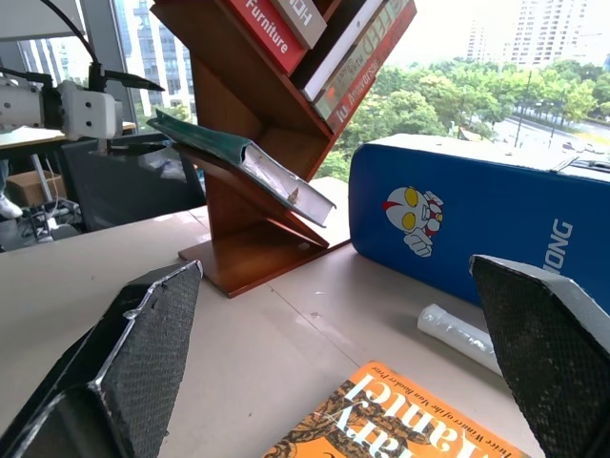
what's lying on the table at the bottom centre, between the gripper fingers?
It's an orange book with white lettering on the cover.

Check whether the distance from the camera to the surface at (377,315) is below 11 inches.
no

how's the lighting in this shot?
Bright daylight, sky washed out

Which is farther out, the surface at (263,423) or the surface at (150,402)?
the surface at (263,423)

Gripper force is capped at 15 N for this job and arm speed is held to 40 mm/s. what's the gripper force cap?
The gripper force cap is 15 N.

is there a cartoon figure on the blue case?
Yes, there is

